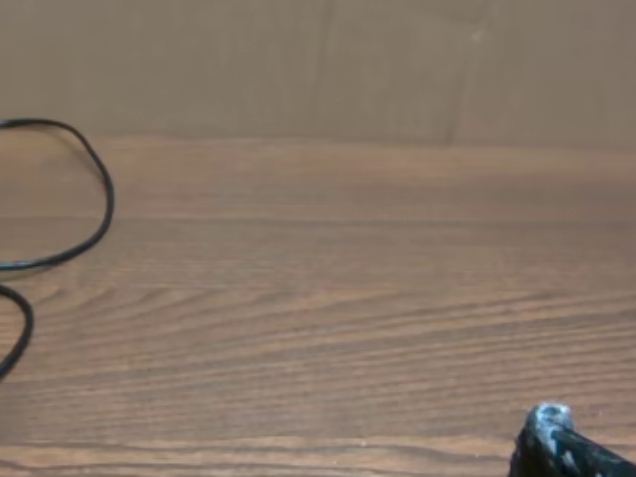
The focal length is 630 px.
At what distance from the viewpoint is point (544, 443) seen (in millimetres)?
95

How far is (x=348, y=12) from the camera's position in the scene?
23.13 inches

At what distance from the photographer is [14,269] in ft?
1.257

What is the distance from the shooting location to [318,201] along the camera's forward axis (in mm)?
525

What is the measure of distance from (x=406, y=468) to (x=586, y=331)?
0.588 feet

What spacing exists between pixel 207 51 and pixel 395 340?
0.334 m

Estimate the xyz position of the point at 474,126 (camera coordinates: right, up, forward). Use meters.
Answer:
(0.158, 0.117, 0.683)

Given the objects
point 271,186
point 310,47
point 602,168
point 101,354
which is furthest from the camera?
point 602,168

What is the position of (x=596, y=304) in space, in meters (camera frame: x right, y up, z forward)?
(0.183, -0.044, 0.456)

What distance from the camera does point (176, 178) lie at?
0.525m

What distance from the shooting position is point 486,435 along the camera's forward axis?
1.101 feet

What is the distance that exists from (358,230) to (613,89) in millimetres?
370

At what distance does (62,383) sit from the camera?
0.310 metres

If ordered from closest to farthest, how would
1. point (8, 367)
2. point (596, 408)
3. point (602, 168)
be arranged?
point (8, 367) < point (596, 408) < point (602, 168)

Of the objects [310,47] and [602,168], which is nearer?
[310,47]

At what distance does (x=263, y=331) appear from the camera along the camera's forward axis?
0.375 m

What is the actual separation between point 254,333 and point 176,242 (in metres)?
0.107

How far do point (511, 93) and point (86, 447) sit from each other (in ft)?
1.805

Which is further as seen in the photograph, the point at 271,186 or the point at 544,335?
the point at 271,186

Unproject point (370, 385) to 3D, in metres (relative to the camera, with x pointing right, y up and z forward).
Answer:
(0.026, -0.079, 0.352)

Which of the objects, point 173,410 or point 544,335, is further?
point 544,335

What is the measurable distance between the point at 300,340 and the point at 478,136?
1.306 ft

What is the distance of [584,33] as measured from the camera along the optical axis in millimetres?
656
